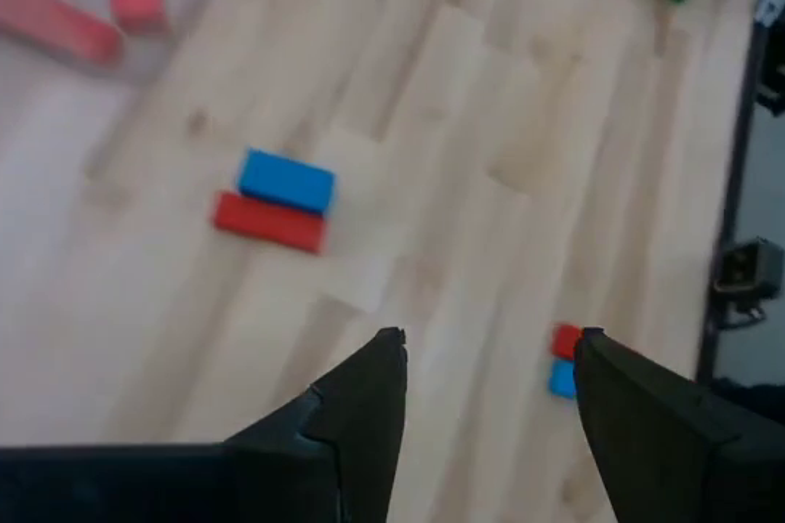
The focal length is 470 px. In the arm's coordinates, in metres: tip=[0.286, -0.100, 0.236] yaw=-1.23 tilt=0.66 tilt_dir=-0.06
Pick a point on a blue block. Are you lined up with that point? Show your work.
Blue block: at (285, 182)
Spot straight below the gripper: (366, 374)
Error right in the image: about -0.063 m
Error up in the image: about 0.126 m
Image right, in the arm's axes = (cos(yaw), sin(yaw)) = (cos(-1.23), sin(-1.23)) = (0.334, -0.942)
Image up, in the arm's axes = (-sin(yaw), cos(yaw)) = (0.942, 0.334)
Move = error right * image right + error up * image up = -0.063 * (0.334, -0.942) + 0.126 * (0.942, 0.334) = (0.098, 0.101) m
New position = tip + move = (0.286, -0.100) + (0.098, 0.101) = (0.384, 0.001) m
Distance to move = sqrt(0.098^2 + 0.101^2) = 0.141 m
Lined up (within 0.02 m)? 0.141 >= 0.02, so no
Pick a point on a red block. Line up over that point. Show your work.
Red block: at (262, 220)
Spot straight below the gripper: (366, 374)
Error right in the image: about -0.077 m
Error up in the image: about 0.103 m
Image right, in the arm's axes = (cos(yaw), sin(yaw)) = (cos(-1.23), sin(-1.23)) = (0.334, -0.942)
Image up, in the arm's axes = (-sin(yaw), cos(yaw)) = (0.942, 0.334)
Move = error right * image right + error up * image up = -0.077 * (0.334, -0.942) + 0.103 * (0.942, 0.334) = (0.071, 0.107) m
New position = tip + move = (0.286, -0.100) + (0.071, 0.107) = (0.357, 0.007) m
Distance to move = sqrt(0.071^2 + 0.107^2) = 0.128 m
Lined up to begin with (within 0.02 m)? 0.128 >= 0.02, so no
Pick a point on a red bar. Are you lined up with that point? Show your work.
Red bar: at (61, 28)
Spot straight below the gripper: (366, 374)
Error right in the image: about -0.216 m
Error up in the image: about 0.226 m
Image right, in the arm's axes = (cos(yaw), sin(yaw)) = (cos(-1.23), sin(-1.23)) = (0.334, -0.942)
Image up, in the arm's axes = (-sin(yaw), cos(yaw)) = (0.942, 0.334)
Move = error right * image right + error up * image up = -0.216 * (0.334, -0.942) + 0.226 * (0.942, 0.334) = (0.141, 0.279) m
New position = tip + move = (0.286, -0.100) + (0.141, 0.279) = (0.427, 0.179) m
Distance to move = sqrt(0.141^2 + 0.279^2) = 0.313 m
Lined up (within 0.02 m)? 0.313 >= 0.02, so no
